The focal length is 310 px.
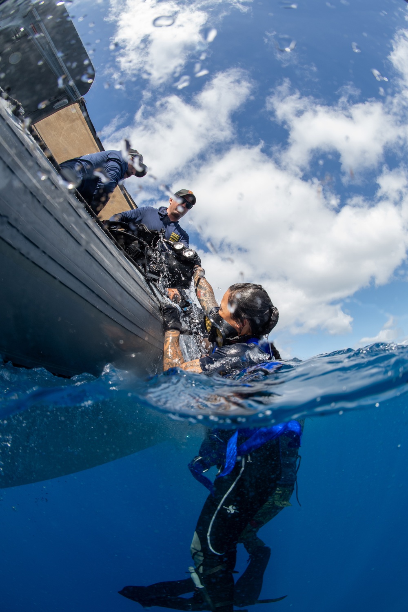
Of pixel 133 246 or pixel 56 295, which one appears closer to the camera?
pixel 56 295

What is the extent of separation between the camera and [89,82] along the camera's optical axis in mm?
6273

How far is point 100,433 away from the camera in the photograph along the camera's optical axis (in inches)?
141

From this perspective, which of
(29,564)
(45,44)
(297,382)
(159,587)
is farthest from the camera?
(29,564)

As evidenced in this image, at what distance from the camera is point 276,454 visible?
2.45 meters

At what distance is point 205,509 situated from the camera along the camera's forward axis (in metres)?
2.62

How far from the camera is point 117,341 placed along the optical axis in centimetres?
225

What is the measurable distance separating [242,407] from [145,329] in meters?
1.08

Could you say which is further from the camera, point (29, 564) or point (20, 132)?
point (29, 564)

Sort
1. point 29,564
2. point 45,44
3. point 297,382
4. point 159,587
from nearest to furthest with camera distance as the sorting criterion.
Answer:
point 297,382 < point 159,587 < point 45,44 < point 29,564

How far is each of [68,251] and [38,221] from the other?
240 mm

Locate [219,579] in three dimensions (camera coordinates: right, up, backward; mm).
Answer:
(136, -2424, -2781)

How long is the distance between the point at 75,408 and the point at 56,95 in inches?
242

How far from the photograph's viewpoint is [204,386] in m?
2.52

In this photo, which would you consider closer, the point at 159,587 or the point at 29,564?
the point at 159,587

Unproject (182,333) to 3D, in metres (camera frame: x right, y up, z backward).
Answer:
(-0.25, -0.32, -3.69)

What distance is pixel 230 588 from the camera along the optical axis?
2.83m

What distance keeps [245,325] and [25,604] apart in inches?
687

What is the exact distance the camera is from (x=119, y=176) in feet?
11.6

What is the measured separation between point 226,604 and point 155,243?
13.5 feet

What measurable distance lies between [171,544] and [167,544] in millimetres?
566

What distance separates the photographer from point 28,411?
2.82 m

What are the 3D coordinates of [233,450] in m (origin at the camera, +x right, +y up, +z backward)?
(0.22, -1.05, -2.29)
